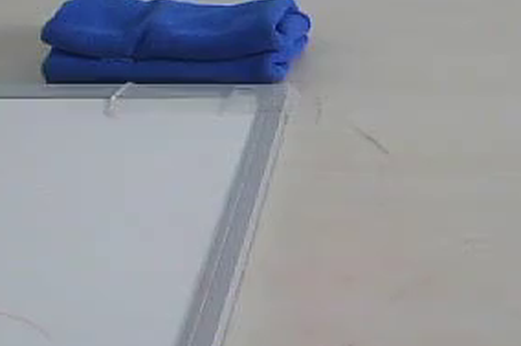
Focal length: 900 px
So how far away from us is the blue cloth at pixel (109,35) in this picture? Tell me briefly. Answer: Looks like 54.5 cm.
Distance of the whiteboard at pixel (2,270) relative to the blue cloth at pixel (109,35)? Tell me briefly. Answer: That's roughly 18.1 cm.
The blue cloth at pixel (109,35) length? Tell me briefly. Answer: Looks like 15.8 cm.
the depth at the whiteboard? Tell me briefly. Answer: The depth is 42.2 cm.
